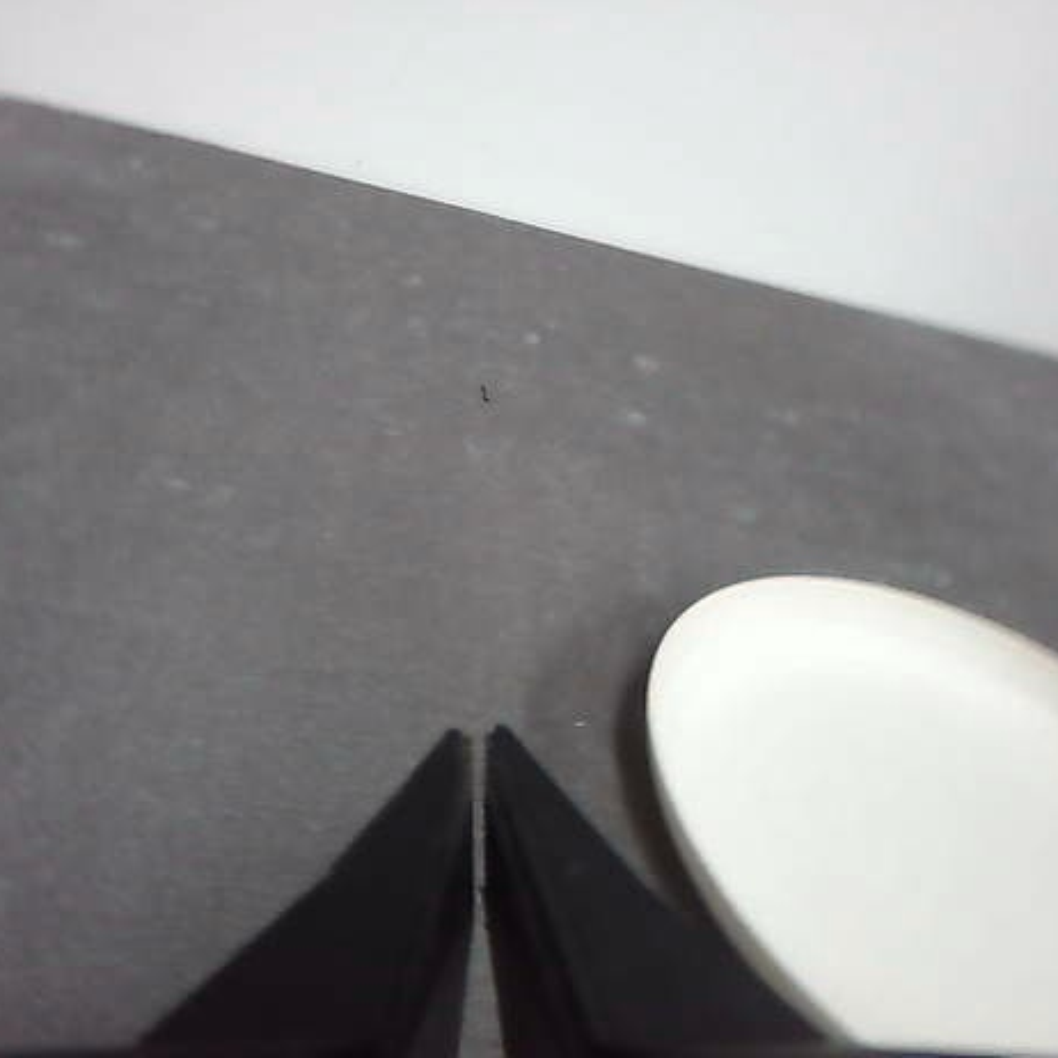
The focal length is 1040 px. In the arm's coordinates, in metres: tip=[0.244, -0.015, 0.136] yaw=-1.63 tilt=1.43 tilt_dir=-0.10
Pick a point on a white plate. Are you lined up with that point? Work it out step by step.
White plate: pixel (924, 830)
Going straight down, the gripper lands: below the image
Gap right in the image ≈ 0.166 m
Gap up in the image ≈ 0.133 m
Image right, in the arm's axes = (cos(yaw), sin(yaw)) = (cos(-1.63), sin(-1.63)) = (-0.059, -0.998)
Image up, in the arm's axes = (-sin(yaw), cos(yaw)) = (0.998, -0.059)
Move = gap right * image right + gap up * image up = 0.166 * (-0.059, -0.998) + 0.133 * (0.998, -0.059) = (0.123, -0.174) m
Goal = tip + move = (0.244, -0.015) + (0.123, -0.174) = (0.367, -0.189) m
Length of the move = sqrt(0.123^2 + (-0.174)^2) = 0.213 m
Lined up (within 0.02 m)? 0.213 >= 0.02, so no
